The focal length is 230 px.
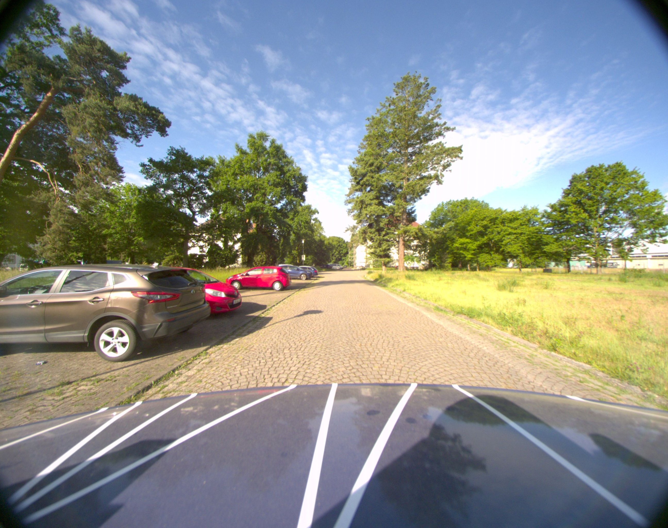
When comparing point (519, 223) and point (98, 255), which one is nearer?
point (519, 223)

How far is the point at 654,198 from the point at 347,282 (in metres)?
28.2

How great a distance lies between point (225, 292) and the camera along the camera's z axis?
721 centimetres

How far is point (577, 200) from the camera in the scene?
2346 cm

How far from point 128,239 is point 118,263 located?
3179 cm

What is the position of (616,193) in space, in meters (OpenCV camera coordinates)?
(25.41, -6.60, 21.19)

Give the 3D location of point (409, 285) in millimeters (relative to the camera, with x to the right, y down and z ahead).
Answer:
(4903, 1249, 15417)

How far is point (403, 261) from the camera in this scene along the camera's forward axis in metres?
35.6

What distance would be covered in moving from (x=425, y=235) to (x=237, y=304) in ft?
94.0

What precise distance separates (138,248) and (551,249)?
63564 mm

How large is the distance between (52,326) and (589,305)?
1489cm

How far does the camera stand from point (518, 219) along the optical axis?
36.9 metres

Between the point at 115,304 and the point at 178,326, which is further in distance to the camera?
the point at 178,326

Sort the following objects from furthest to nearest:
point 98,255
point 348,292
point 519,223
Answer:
1. point 98,255
2. point 519,223
3. point 348,292

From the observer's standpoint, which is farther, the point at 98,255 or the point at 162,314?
the point at 98,255

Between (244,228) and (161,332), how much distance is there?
41.0 metres

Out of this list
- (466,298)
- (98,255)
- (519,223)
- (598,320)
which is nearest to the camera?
(598,320)

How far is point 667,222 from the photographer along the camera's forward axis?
19.5 meters

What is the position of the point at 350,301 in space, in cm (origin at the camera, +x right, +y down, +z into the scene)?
(67, 153, 1024)

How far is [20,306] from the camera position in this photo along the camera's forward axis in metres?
3.76

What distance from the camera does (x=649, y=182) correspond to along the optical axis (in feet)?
70.2

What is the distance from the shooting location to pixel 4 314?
3.70m

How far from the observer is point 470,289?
13193 millimetres
